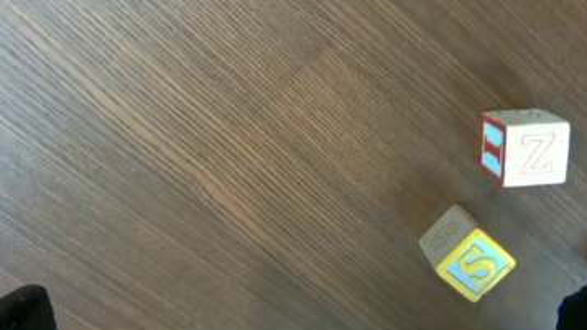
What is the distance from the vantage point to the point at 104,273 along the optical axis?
11.13 inches

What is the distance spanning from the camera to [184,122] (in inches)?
10.23

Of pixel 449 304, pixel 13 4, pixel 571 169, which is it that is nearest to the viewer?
pixel 13 4

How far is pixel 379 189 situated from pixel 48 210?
0.542 feet

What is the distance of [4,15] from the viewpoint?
242mm

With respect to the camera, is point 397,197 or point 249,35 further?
point 397,197

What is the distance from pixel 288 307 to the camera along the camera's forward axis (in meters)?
0.293

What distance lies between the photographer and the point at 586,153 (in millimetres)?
273

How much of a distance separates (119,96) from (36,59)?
40 mm

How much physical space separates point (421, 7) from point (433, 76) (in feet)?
0.111

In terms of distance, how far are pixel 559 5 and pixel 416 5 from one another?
7.1cm

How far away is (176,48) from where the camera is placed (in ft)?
0.817

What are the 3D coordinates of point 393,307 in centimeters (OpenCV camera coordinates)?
(5.5, 7.8, 29.6)

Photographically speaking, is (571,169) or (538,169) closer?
(538,169)

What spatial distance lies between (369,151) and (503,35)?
8.7cm

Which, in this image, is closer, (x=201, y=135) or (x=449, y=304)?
(x=201, y=135)

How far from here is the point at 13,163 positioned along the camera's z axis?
0.862 feet

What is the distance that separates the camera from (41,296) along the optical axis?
0.095 m

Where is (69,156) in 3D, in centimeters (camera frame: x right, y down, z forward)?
(-10.8, -0.4, 26.3)

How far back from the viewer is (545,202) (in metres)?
0.281

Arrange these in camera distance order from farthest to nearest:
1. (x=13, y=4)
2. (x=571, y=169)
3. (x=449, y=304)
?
(x=449, y=304), (x=571, y=169), (x=13, y=4)

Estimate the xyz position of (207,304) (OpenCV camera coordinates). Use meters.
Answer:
(-0.045, 0.073, 0.291)

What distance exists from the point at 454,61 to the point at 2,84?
21.5cm
